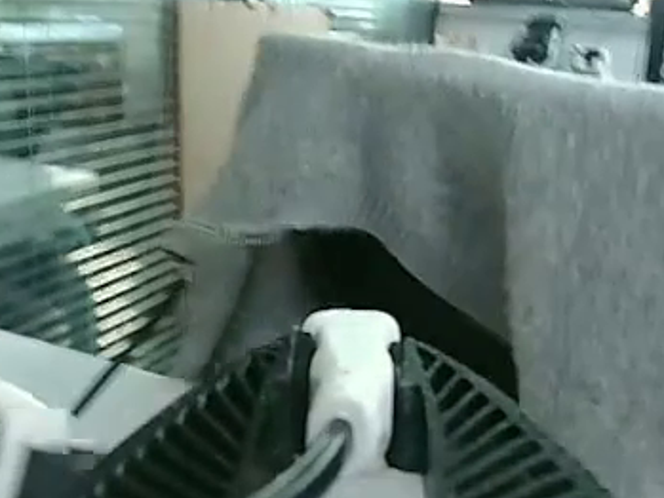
### What is the depth value of the point at (21, 360) in centimeters?
It's about 60.8 centimetres away.

### Could you tell me how far apart the point at (21, 360) and the point at (332, 97) really are in centimeters?
That's roughly 29.2 centimetres.

### For the point at (398, 107) and the point at (94, 403), whose distance to the camera is larger?
The farther one is the point at (94, 403).

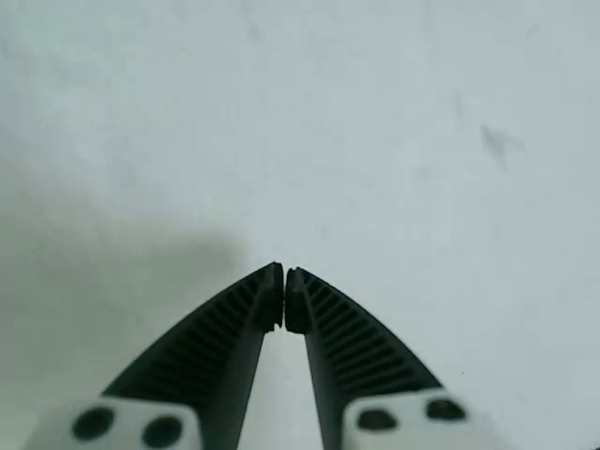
### What is the depth value of the point at (181, 278) in centimeters?
It's about 14.3 centimetres away.

### Could you tell me how far apart the point at (509, 397) and the point at (76, 247) really are in centimeters?
That's roughly 17.9 centimetres.

### For the point at (391, 420) and the point at (76, 247), whose distance to the camera is larger?
The farther one is the point at (76, 247).

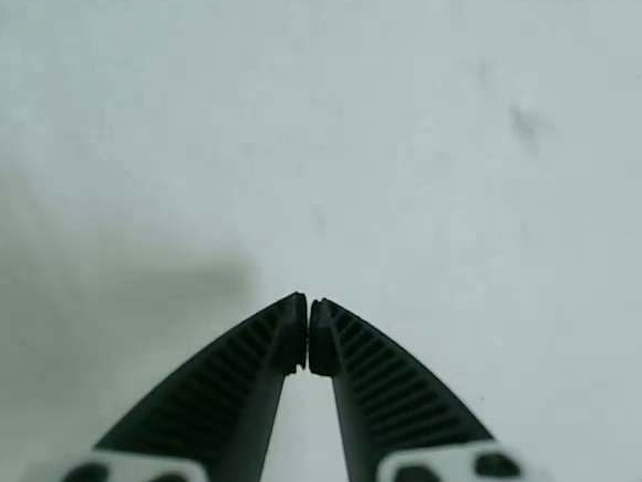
### What is the depth value of the point at (563, 459) in centimeters?
It's about 18.5 centimetres away.

### Could you tell me how far apart the point at (144, 324) and the point at (500, 293) really are in centimeters?
That's roughly 11.4 centimetres.

### For the point at (500, 293) and the point at (17, 24), whose distance to the camera is larger?
The farther one is the point at (500, 293).

